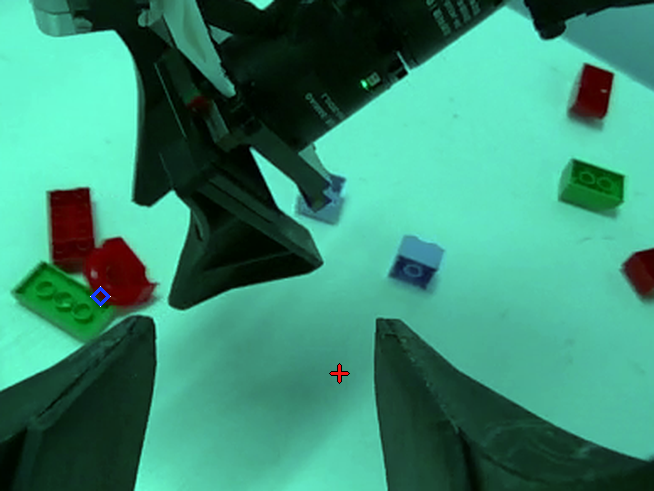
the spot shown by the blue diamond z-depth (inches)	17.2
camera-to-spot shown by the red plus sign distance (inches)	17.9
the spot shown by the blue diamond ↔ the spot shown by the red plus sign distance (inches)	6.7
